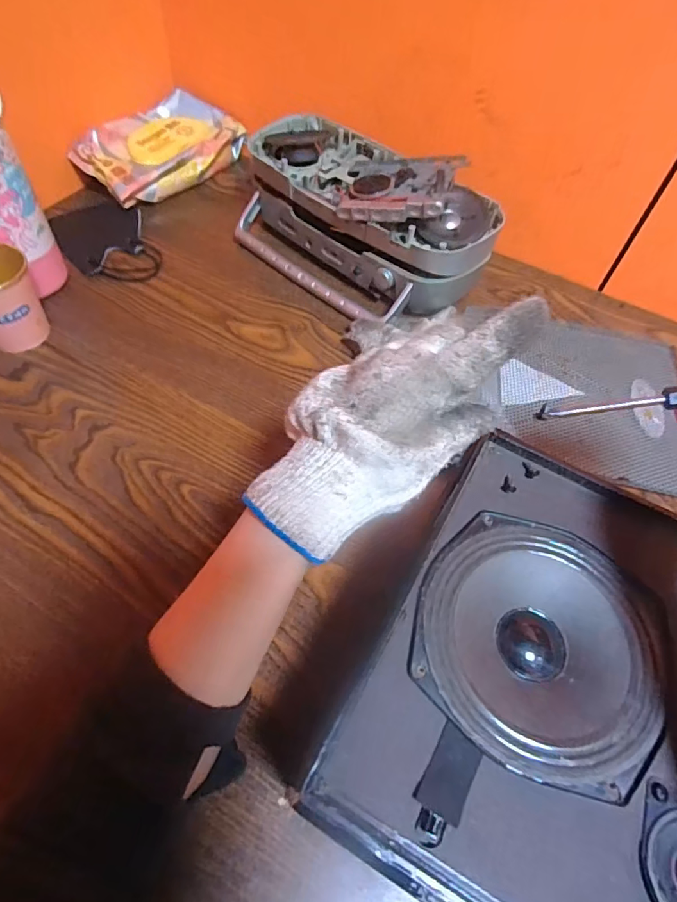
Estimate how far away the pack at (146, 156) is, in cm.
61.0
